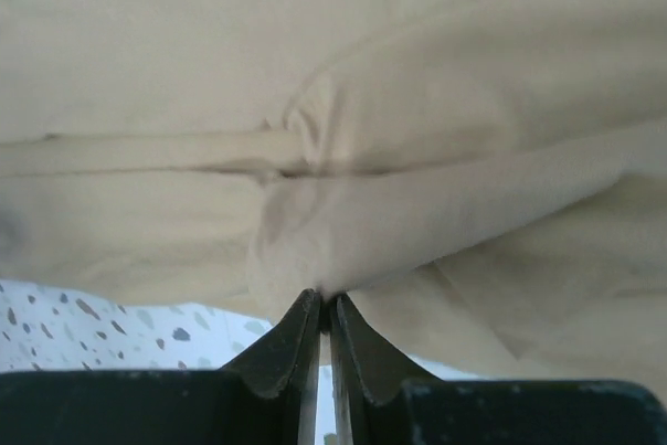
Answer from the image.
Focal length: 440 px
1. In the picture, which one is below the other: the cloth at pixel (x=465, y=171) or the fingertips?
The fingertips.
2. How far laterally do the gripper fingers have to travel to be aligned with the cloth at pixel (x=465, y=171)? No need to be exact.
5cm right.
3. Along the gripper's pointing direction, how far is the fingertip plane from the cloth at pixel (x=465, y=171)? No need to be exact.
5cm.
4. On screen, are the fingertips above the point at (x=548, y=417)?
Yes.
